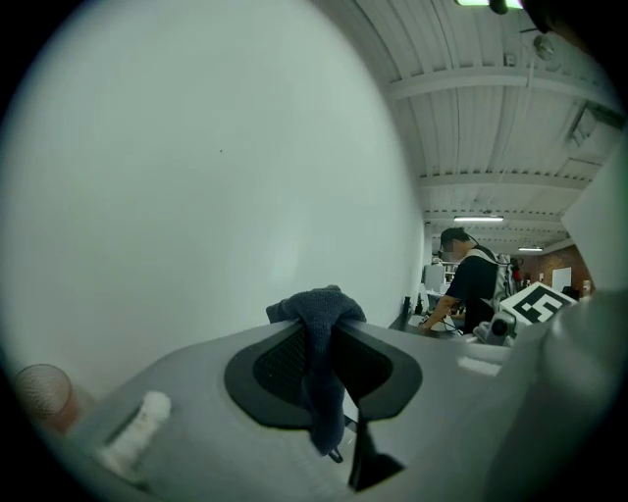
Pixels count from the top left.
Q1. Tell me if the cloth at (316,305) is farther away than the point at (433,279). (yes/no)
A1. no

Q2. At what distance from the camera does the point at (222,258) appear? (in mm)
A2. approx. 163 millimeters

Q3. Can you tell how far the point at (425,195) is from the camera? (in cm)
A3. approx. 276.0 centimeters

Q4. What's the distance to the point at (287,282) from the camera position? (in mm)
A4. approx. 241 millimeters

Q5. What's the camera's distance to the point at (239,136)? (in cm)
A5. approx. 16.2 centimeters

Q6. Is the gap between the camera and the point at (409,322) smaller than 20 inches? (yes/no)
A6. no

